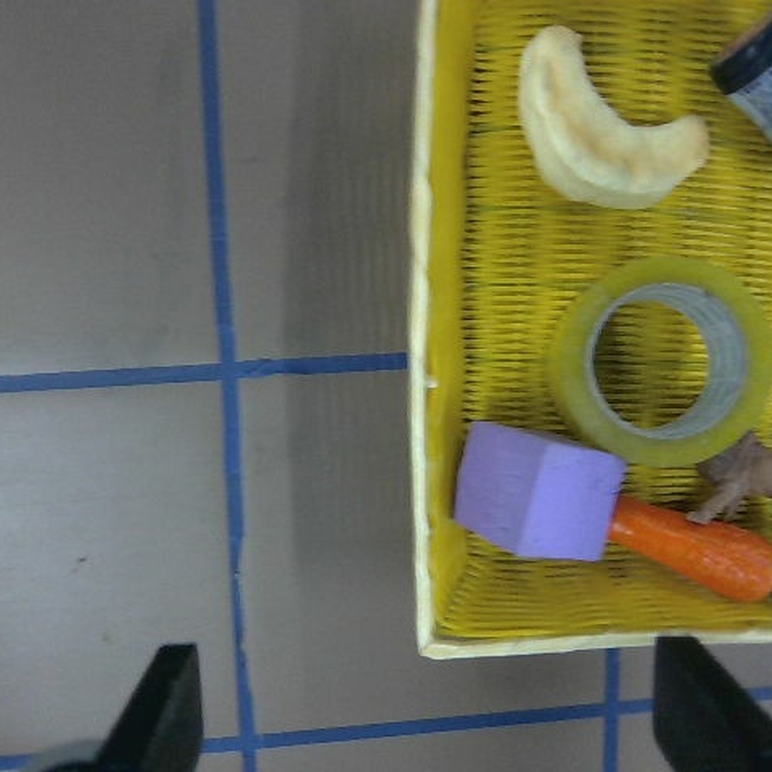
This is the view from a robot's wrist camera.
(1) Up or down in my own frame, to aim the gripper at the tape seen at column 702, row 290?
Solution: up
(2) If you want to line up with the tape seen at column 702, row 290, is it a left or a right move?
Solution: right
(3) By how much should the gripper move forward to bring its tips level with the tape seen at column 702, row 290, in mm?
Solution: 240
